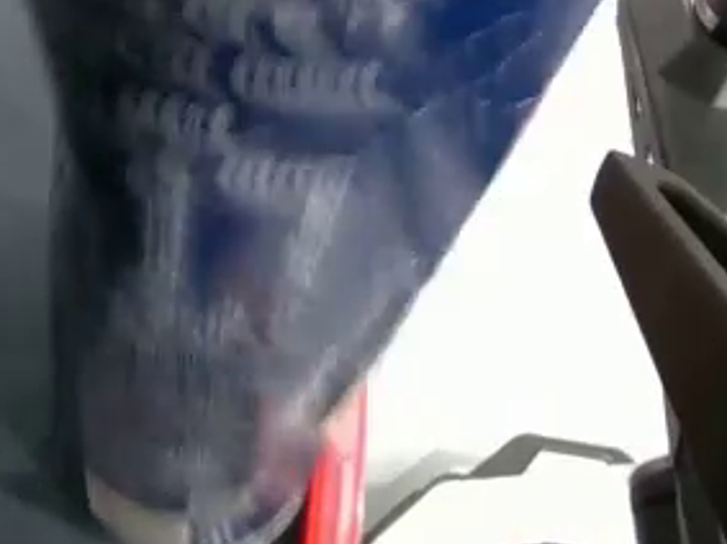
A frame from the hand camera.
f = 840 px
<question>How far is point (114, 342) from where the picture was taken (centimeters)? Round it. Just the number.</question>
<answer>13</answer>
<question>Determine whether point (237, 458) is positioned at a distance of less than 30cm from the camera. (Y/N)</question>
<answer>Y</answer>
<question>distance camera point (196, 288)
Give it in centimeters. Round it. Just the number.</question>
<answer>11</answer>
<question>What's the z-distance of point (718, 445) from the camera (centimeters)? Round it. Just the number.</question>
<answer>11</answer>
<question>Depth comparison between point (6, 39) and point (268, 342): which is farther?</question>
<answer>point (6, 39)</answer>
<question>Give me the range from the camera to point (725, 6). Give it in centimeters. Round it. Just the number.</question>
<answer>53</answer>
